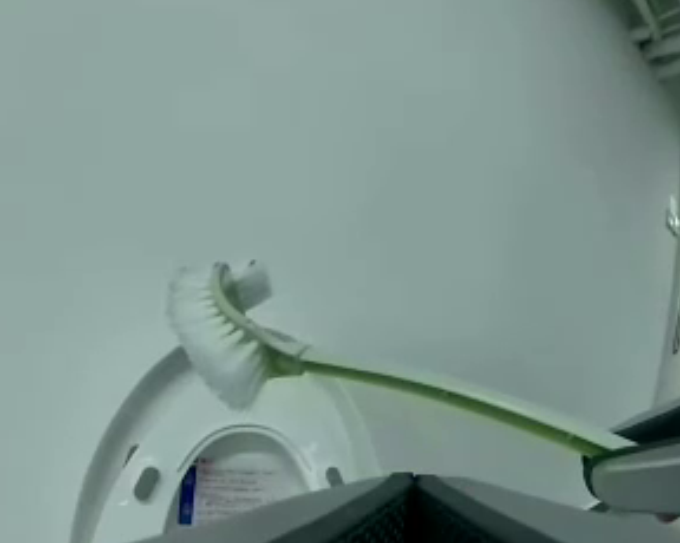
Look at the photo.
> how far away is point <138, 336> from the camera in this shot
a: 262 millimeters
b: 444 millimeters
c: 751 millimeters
b: 444 millimeters
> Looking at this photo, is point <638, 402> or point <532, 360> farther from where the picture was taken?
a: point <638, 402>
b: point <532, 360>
a: point <638, 402>
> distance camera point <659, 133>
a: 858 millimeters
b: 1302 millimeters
b: 1302 millimeters
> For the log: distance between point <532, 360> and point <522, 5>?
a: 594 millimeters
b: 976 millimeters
b: 976 millimeters
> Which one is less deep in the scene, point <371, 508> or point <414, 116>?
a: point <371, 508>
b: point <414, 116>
a: point <371, 508>
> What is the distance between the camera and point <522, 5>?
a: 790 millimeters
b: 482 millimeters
a: 790 millimeters
